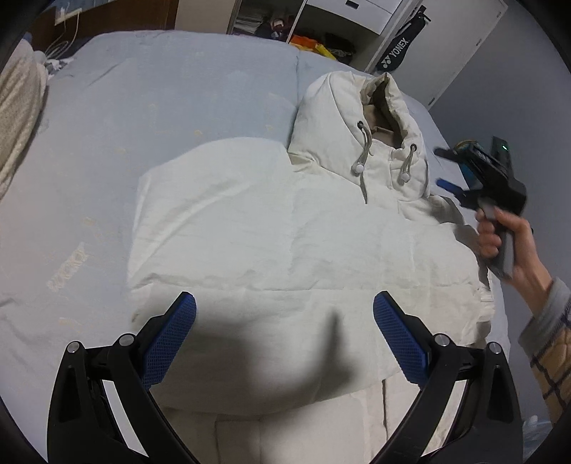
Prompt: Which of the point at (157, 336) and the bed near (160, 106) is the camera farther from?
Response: the bed near (160, 106)

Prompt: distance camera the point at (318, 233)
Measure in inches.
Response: about 7.1 inches

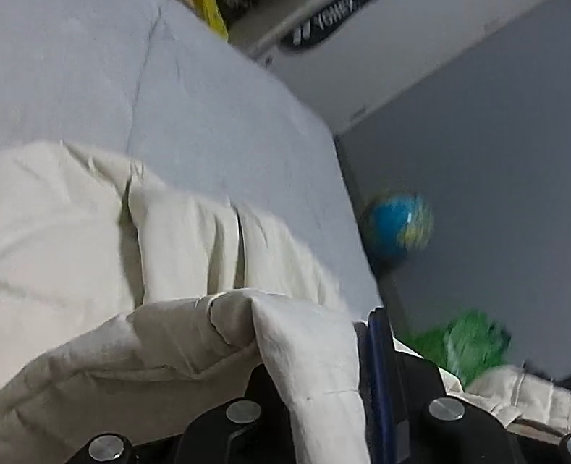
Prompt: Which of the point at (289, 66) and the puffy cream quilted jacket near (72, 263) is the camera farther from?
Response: the point at (289, 66)

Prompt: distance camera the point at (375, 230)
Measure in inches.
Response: about 68.5 inches

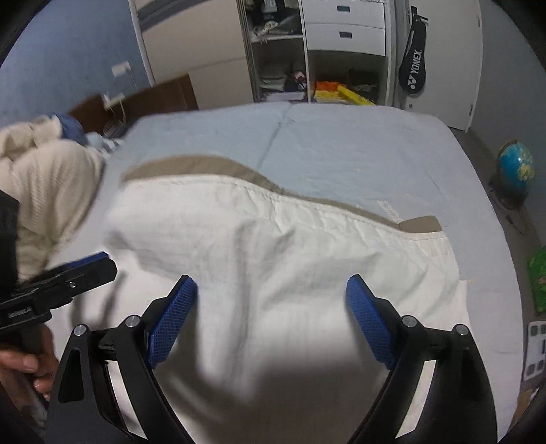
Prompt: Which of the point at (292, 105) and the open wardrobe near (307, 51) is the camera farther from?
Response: the open wardrobe near (307, 51)

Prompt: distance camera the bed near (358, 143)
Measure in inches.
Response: about 19.7 inches

